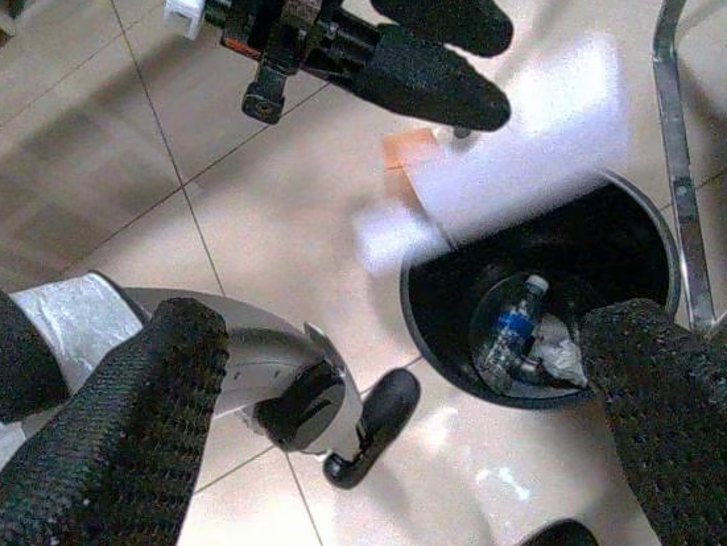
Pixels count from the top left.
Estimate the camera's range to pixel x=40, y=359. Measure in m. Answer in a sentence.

The depth at pixel x=40, y=359 is 0.227 metres.

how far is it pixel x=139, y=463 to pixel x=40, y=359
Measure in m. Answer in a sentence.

The real-world distance between pixel x=139, y=463 and pixel x=40, y=359 is approximately 0.193 metres.

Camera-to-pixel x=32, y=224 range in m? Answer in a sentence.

Pixel x=32, y=224 lies at roughly 1.143 metres from the camera.

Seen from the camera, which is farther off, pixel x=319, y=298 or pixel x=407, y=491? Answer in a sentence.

In terms of distance to the camera, between pixel x=319, y=298 and pixel x=407, y=491 the larger belongs to pixel x=319, y=298.

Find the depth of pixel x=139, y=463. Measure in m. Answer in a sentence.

Relative to the camera, pixel x=139, y=463 sits at a depth of 0.067 metres.

